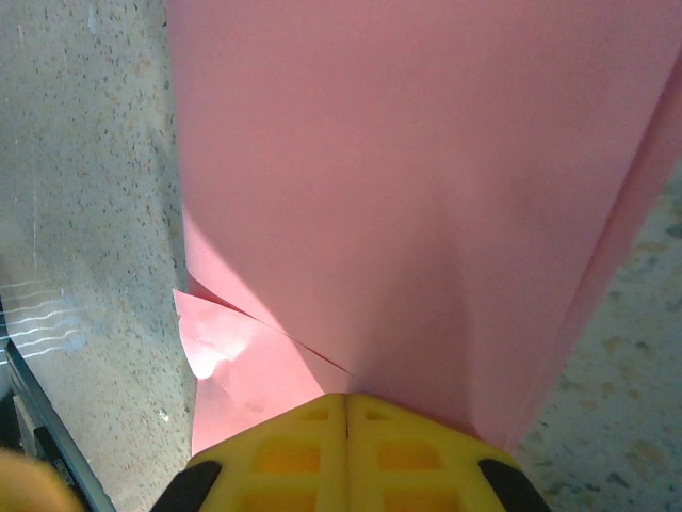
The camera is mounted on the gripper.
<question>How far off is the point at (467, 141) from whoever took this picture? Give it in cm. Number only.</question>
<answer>6.4</answer>
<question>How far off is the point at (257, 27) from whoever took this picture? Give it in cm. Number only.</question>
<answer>9.4</answer>
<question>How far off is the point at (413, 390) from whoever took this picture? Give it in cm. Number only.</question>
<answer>8.2</answer>
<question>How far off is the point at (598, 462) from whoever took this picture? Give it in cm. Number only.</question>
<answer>6.0</answer>
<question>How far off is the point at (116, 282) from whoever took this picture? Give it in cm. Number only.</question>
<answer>19.7</answer>
